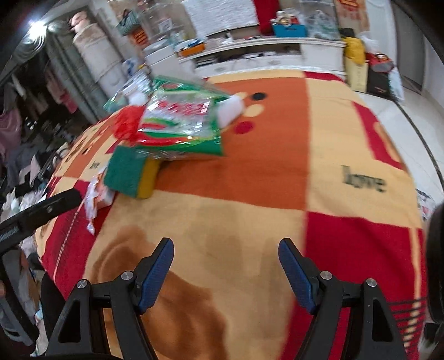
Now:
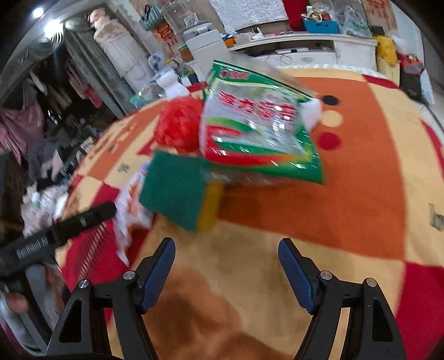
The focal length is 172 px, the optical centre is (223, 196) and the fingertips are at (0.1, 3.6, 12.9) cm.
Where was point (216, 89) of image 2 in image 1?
[155, 98]
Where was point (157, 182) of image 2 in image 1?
[115, 168]
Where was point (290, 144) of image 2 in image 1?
[200, 130]
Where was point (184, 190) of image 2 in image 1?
[131, 170]
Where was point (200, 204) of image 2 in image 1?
[140, 177]
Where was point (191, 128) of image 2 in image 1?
[133, 126]
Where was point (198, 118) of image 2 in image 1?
[138, 119]
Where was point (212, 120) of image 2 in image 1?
[148, 120]
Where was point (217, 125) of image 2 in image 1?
[150, 123]
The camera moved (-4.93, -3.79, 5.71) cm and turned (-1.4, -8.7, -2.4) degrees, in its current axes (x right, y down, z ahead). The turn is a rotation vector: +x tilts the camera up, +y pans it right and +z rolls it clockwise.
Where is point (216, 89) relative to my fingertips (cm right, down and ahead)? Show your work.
Same point in image 1: (155, 98)
Lens distortion: too large to triangulate
Estimated depth ≈ 13.8 cm
Right of the camera ≈ -0.6 cm
Down from the camera ≈ -10.1 cm
From the fingertips = (right, down, depth) − fingertips = (-0.6, -10.1, 13.8) − (0.1, 3.6, 12.9) = (-0.7, -13.7, 0.9) cm
Would closing now pinch that exact spot? no
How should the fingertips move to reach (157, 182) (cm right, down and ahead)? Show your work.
Same point in image 1: (115, 168)
Lens distortion: too large to triangulate
Estimated depth ≈ 17.5 cm
Right of the camera ≈ -7.1 cm
Down from the camera ≈ -1.6 cm
From the fingertips = (right, down, depth) − fingertips = (-7.1, -1.6, 17.5) − (0.1, 3.6, 12.9) = (-7.2, -5.2, 4.6) cm
Would closing now pinch that exact spot? no
